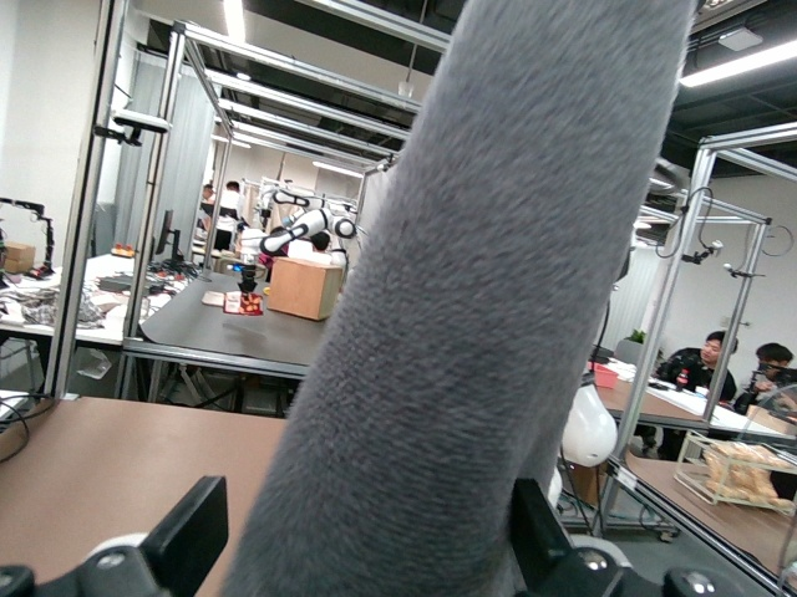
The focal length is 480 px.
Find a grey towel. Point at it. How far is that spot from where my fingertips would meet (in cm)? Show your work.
Where the fingertips would meet: pixel (372, 486), depth ≈ 16.4 cm
Grey towel: pixel (486, 312), depth ≈ 11.3 cm
Ahead = object depth - fingertip depth = 11.3 - 16.4 = -5.1 cm
Right of the fingertips ≈ 3.0 cm
Down from the fingertips ≈ -6.0 cm
Straight-line distance = sqrt(ahead^2 + right^2 + down^2) = sqrt((-5.1)^2 + 3.0^2 + (-6.0)^2) = 8.4 cm
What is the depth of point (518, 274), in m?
0.114
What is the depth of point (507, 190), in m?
0.112
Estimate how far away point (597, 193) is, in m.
0.117
